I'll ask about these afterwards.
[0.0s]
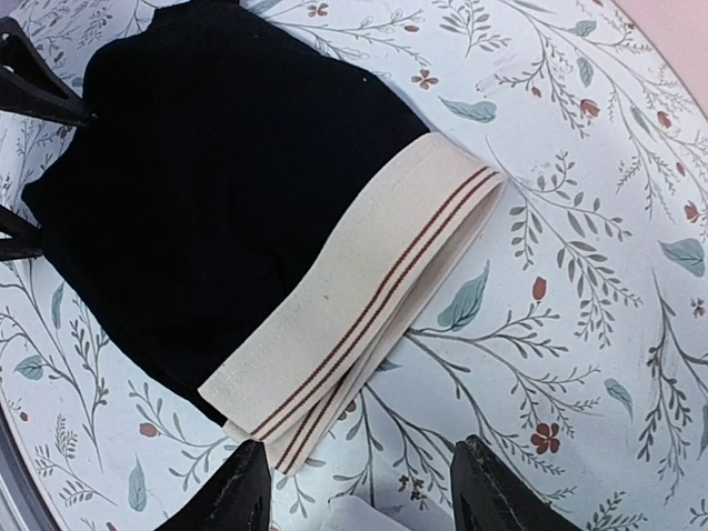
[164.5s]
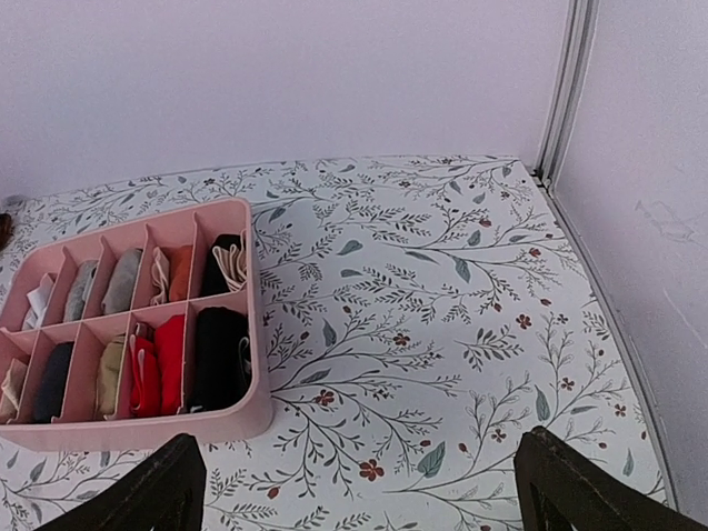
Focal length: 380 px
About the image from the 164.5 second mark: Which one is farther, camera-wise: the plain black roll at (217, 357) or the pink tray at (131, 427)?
plain black roll

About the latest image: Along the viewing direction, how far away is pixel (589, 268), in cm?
43.6

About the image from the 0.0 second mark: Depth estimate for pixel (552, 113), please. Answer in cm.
15.8

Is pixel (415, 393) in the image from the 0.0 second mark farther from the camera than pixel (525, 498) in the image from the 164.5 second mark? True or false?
True

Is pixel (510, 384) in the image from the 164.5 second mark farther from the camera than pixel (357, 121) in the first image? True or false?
True

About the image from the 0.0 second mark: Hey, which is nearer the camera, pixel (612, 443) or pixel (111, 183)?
pixel (612, 443)

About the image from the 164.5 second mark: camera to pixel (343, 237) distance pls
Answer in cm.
44.9

